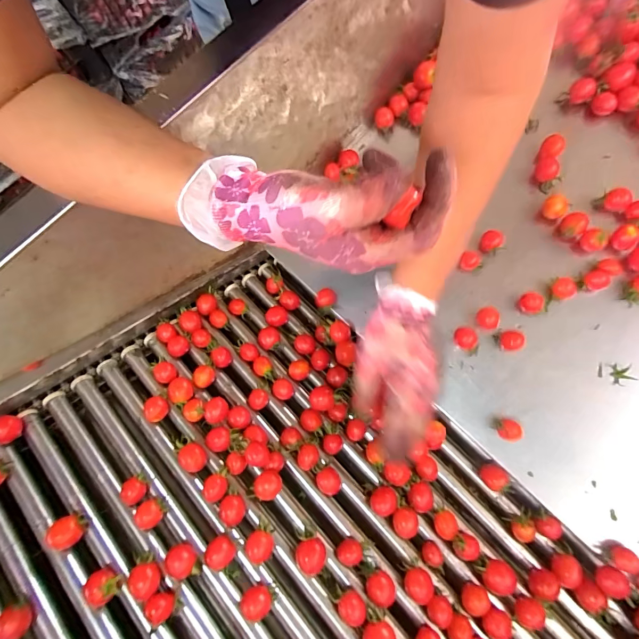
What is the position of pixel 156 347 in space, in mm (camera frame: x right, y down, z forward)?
(-210, 37, 486)

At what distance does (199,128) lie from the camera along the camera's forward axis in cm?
35.5

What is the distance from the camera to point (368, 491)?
1.426 ft

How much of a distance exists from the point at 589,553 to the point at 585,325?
0.251 metres

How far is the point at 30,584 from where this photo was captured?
0.345 m

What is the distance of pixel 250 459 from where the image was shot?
40.5cm

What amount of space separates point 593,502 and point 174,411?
477 mm

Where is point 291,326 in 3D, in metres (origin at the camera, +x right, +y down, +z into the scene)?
(-0.039, 0.009, 0.529)

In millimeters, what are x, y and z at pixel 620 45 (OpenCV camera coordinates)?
(368, -335, 462)

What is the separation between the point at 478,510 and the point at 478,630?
11.1 centimetres

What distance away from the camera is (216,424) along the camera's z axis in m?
0.439

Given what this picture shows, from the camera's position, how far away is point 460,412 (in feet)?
1.505

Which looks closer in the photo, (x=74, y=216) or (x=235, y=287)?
(x=74, y=216)

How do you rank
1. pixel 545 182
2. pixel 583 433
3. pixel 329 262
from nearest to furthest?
pixel 329 262
pixel 583 433
pixel 545 182

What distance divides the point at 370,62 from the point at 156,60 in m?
0.965

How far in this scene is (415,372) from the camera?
0.359 metres

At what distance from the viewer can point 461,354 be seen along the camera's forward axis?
0.473 metres

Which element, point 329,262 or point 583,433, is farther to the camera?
point 583,433

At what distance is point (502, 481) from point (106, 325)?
495mm

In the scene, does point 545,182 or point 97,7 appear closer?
point 545,182

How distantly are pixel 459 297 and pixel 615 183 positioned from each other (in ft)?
0.815

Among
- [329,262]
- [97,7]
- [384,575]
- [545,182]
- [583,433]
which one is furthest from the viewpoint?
[97,7]

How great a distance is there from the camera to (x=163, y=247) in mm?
429
